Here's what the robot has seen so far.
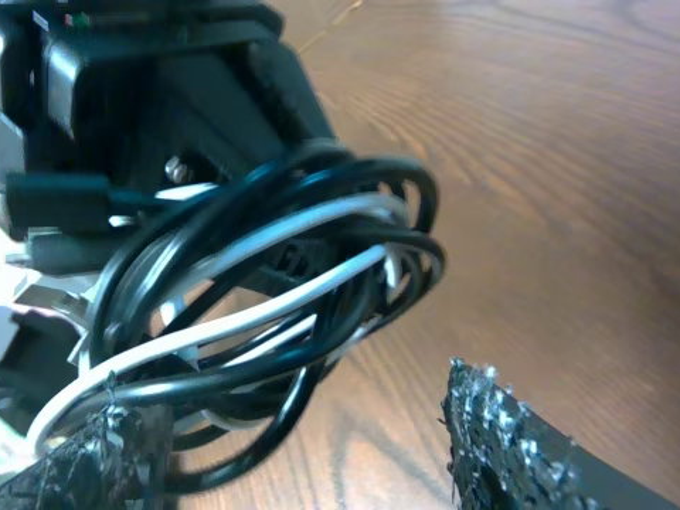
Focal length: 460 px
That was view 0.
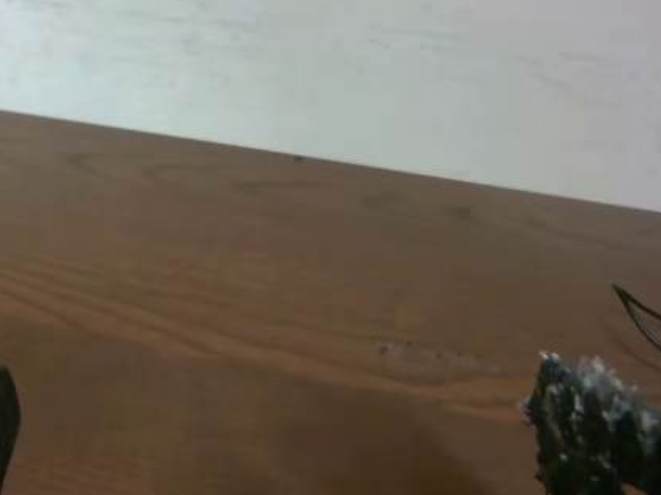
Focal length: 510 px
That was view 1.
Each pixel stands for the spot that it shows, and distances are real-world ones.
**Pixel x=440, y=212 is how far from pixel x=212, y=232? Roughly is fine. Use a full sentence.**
The actual distance between pixel x=212, y=232 and pixel x=440, y=212 is close to 24 centimetres.

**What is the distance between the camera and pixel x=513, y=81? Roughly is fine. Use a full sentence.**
Along the camera's viewing axis, pixel x=513, y=81 is 56 centimetres out.

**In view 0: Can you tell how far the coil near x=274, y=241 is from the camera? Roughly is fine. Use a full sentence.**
Looking through the camera, the coil near x=274, y=241 is about 10 centimetres away.

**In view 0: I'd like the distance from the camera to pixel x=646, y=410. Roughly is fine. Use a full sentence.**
By my estimate, pixel x=646, y=410 is 27 centimetres from the camera.

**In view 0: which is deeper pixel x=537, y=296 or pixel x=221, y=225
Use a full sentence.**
Of the two, pixel x=537, y=296 and pixel x=221, y=225, the farther is pixel x=537, y=296.

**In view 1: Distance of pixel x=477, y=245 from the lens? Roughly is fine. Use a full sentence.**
Measured from the camera, pixel x=477, y=245 is 50 centimetres away.

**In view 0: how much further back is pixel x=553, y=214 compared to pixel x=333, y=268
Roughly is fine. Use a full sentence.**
Measured from the camera, pixel x=553, y=214 sits behind pixel x=333, y=268 by 26 centimetres.

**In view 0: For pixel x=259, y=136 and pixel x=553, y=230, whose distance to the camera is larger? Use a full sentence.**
Depth comparison of pixel x=259, y=136 and pixel x=553, y=230: the farther is pixel x=553, y=230.

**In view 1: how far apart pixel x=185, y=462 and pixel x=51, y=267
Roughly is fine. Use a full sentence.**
The vector from pixel x=185, y=462 to pixel x=51, y=267 has a length of 20 centimetres.

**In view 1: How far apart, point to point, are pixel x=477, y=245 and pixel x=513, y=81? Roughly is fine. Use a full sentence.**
The real-world distance between pixel x=477, y=245 and pixel x=513, y=81 is approximately 19 centimetres.

